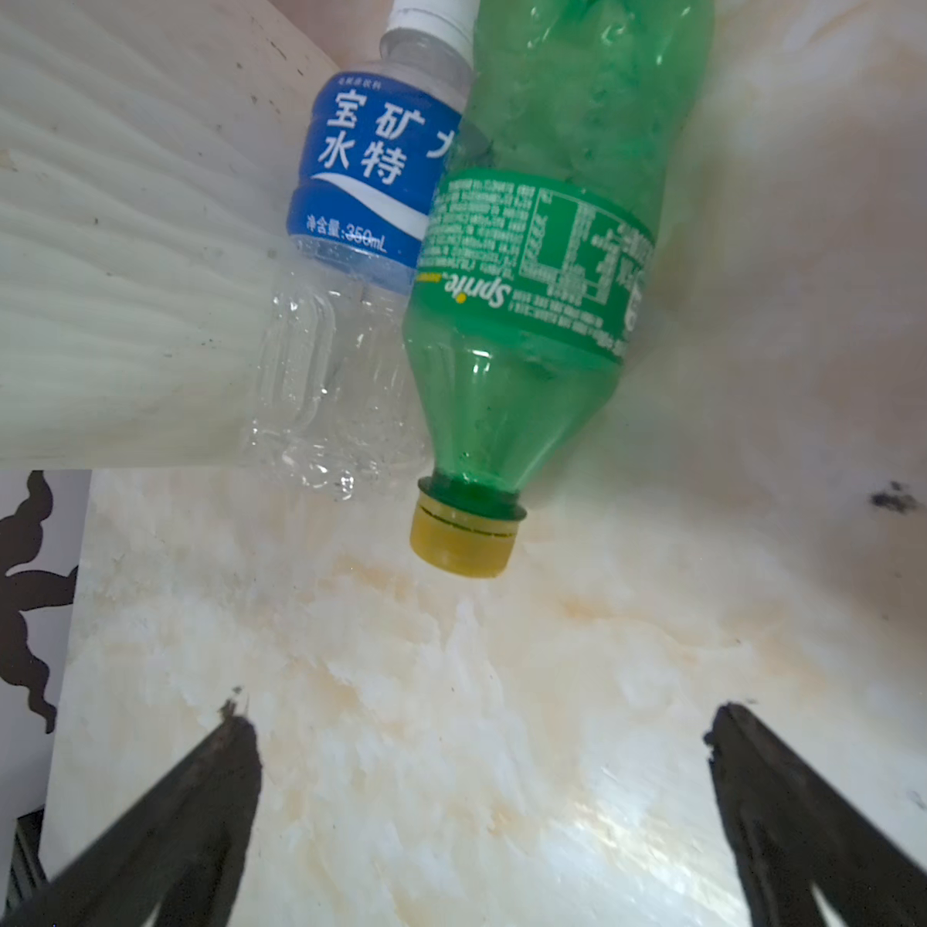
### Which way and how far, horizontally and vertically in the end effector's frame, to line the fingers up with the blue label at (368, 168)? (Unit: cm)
It's 3.1 cm left and 8.6 cm up.

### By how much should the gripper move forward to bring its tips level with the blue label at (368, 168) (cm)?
10.6 cm in the pointing direction.

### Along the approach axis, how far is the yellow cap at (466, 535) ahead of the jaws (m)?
Around 0.053 m forward.

